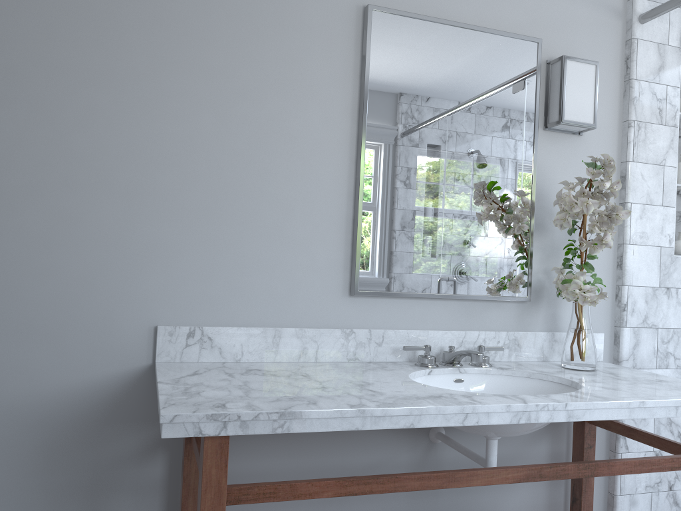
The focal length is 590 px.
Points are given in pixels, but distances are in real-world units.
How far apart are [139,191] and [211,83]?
0.41 m

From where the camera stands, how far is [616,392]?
1659mm

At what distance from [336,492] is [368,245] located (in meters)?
0.86

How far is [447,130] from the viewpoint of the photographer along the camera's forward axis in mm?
2069

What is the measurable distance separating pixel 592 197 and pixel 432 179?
523mm

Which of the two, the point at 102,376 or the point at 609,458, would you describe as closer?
the point at 102,376

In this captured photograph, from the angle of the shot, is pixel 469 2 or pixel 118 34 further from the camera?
pixel 469 2

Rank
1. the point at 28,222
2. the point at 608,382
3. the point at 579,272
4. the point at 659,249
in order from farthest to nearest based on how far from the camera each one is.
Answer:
1. the point at 659,249
2. the point at 579,272
3. the point at 608,382
4. the point at 28,222

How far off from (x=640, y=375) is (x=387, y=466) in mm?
907

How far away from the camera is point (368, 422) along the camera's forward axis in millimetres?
1323

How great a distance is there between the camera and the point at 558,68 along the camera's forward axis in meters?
2.18

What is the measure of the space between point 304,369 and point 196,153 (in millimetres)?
743

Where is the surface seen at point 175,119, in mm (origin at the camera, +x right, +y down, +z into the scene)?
(-504, -417, 1807)

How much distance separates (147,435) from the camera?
178cm

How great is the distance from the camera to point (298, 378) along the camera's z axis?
163 cm

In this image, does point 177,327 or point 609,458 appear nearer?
point 177,327

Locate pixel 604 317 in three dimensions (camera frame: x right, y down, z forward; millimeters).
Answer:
(1032, 241, 2309)

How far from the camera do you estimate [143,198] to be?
178 cm

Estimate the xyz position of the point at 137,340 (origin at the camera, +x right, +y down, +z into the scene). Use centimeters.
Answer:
(-61, 25, 177)

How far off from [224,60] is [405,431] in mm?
1368

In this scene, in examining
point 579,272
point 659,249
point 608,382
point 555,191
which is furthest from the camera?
point 659,249

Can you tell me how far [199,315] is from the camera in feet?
5.99

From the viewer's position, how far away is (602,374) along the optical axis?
1.95 meters
